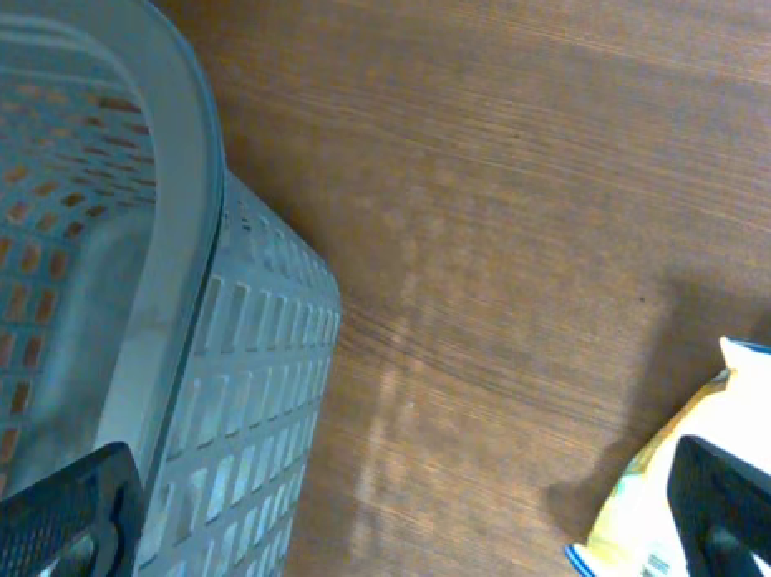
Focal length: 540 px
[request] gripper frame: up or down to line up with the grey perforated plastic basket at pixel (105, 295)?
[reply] Down
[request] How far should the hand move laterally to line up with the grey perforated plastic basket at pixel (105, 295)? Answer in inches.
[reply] Left: 9.8 inches
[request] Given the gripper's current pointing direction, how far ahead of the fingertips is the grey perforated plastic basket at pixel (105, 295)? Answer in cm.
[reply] Approx. 31.5 centimeters
